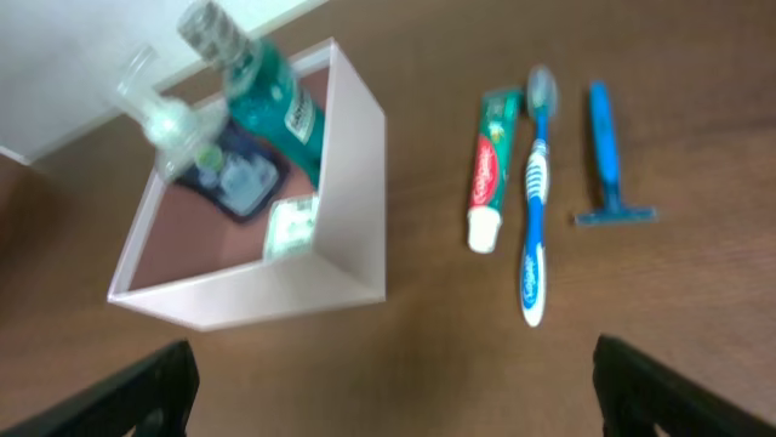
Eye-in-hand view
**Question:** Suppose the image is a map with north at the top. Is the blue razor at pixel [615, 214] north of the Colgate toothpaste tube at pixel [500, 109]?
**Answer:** no

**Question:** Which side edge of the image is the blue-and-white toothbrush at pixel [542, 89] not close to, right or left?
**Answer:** left

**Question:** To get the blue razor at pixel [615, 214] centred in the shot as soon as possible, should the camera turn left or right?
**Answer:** right

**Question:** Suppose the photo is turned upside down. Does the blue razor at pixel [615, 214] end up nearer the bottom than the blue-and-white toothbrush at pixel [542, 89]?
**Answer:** no

